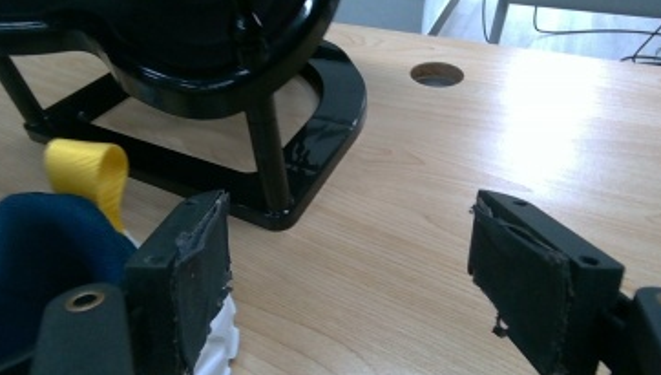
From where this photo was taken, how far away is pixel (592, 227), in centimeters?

The depth is 24.0 cm.

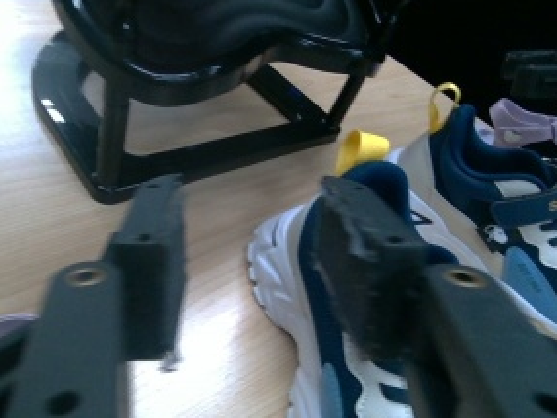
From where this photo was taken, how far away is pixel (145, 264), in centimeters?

The depth is 7.9 cm.

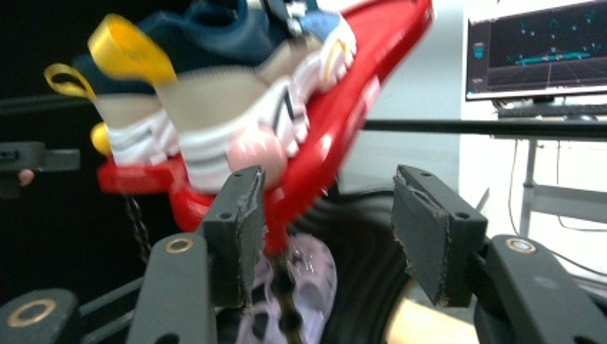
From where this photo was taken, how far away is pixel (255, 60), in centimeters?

The depth is 19.4 cm.

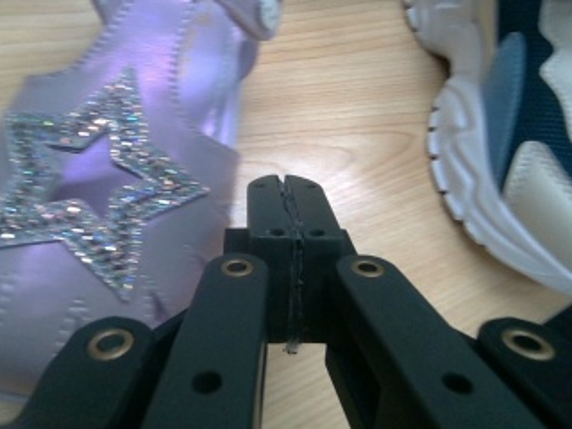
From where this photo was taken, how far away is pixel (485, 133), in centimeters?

The depth is 17.4 cm.

